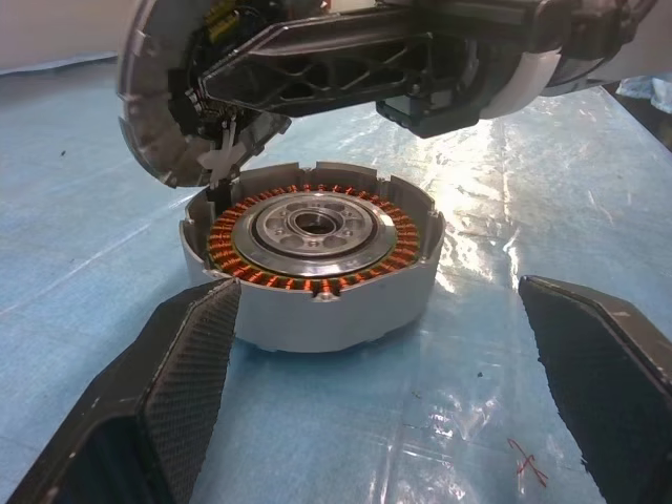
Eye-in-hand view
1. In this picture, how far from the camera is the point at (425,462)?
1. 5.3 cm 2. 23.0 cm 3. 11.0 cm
3.
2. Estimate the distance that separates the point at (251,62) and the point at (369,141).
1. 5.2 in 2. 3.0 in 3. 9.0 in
3.
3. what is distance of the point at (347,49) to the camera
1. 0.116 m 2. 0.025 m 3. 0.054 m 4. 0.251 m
1.
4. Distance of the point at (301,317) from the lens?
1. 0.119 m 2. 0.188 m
1.
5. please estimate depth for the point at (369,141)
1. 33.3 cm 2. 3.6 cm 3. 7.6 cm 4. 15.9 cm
1.
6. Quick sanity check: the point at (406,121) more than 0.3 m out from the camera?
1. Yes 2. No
2.
